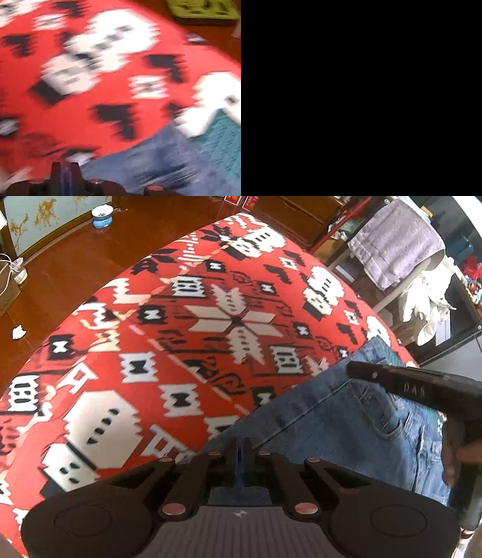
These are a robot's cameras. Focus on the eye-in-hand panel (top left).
The camera's distance to the surface at column 166, row 96 comes out to 23.6 cm.
The camera's distance to the red patterned desk cloth at pixel column 38, row 68 comes out to 24.4 cm.
The surface at column 191, row 38 is farther from the camera than the surface at column 208, row 114 by 5.0 cm.
The depth of the surface at column 163, row 182 is 17.8 cm.
Measured from the camera, the surface at column 20, row 161 is 19.4 cm away.
Seen from the camera, the surface at column 32, row 126 lies at a depth of 21.0 cm.
The range from the camera to the surface at column 112, row 128 is 21.5 cm.
